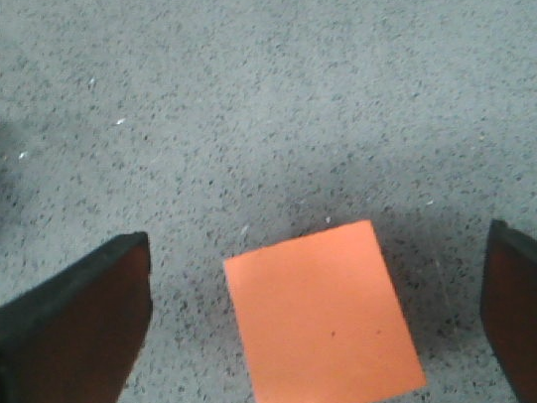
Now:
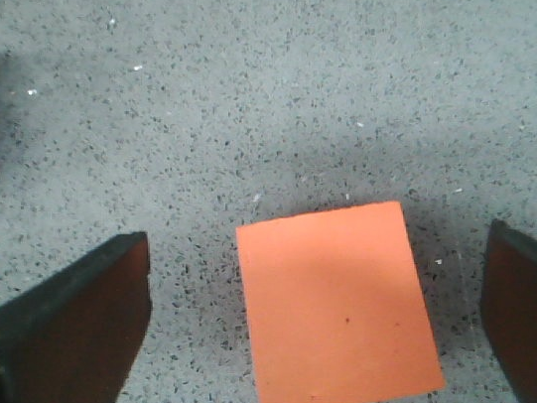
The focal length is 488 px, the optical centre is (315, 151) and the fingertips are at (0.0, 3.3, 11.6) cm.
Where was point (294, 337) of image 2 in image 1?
[286, 355]
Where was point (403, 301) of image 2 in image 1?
[382, 311]
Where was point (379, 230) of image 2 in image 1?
[354, 248]
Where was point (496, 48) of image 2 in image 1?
[451, 67]
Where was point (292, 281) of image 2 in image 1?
[279, 303]
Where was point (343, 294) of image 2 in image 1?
[327, 310]
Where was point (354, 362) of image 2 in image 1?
[343, 371]
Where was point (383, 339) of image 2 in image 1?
[367, 348]
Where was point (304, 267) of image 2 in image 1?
[289, 289]
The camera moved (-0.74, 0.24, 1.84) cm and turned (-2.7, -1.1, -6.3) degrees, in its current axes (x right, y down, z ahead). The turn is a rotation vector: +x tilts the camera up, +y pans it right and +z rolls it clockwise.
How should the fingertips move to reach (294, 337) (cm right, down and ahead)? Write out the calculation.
Match in image 1: (286, 355)
Lens distortion: small
With the camera's turn undone = (286, 355) rotated by (2.7, 1.1, 6.3) degrees = (275, 324)
Disparity in x = 275 − 294 = -19 px
Pixels from centre = 275 − 315 = -40 px
Depth = (focal length × move right − pixels from centre × move ahead) / disparity = (488 × (-0.74) − (-40) × 1.84) / (-19) = (-361.12 − (-73.6)) / (-19) = -287.52 / (-19) = 15.1 cm
Right of the camera = (x − centre x) × depth / focal length = (294 − 315) × 15.1 / 488 = -0.6 cm
Down from the camera = (y − centre y) × depth / focal length = (337 − 151) × 15.1 / 488 = 5.8 cm
From the fingertips = (right, down, depth) − fingertips = (-0.6, 5.8, 15.1) − (0.0, 3.3, 11.6) = (-0.6, 2.5, 3.5) cm
Between the fingers? no
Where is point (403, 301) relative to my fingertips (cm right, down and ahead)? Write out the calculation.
Match in image 1: (382, 311)
Lens distortion: small
With the camera's turn undone = (382, 311) rotated by (2.7, 1.1, 6.3) degrees = (374, 293)
Disparity in x = 374 − 403 = -29 px
Pixels from centre = 374 − 315 = 59 px
Depth = (focal length × move right − pixels from centre × move ahead) / disparity = (488 × (-0.74) − 59 × 1.84) / (-29) = (-361.12 − 108.56) / (-29) = -469.68 / (-29) = 16.2 cm
Right of the camera = (x − centre x) × depth / focal length = (403 − 315) × 16.2 / 488 = 2.9 cm
Down from the camera = (y − centre y) × depth / focal length = (301 − 151) × 16.2 / 488 = 5.0 cm
From the fingertips = (right, down, depth) − fingertips = (2.9, 5.0, 16.2) − (0.0, 3.3, 11.6) = (2.9, 1.7, 4.6) cm
Between the fingers? no
